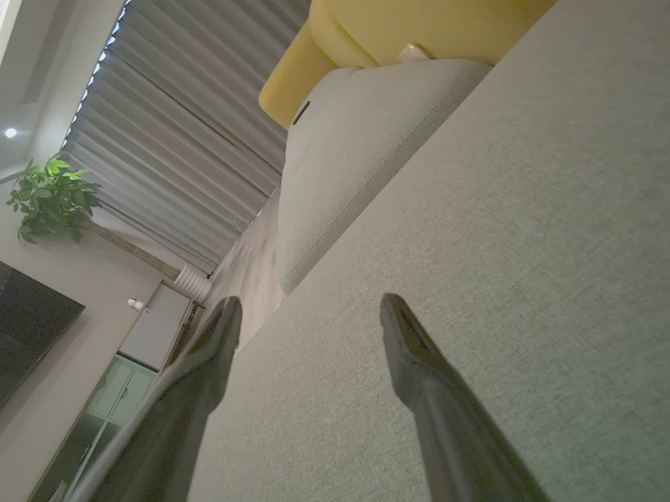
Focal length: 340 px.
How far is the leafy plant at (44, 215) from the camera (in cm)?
313.6
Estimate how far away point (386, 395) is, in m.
0.22
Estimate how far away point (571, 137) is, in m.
0.21
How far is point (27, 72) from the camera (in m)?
2.95
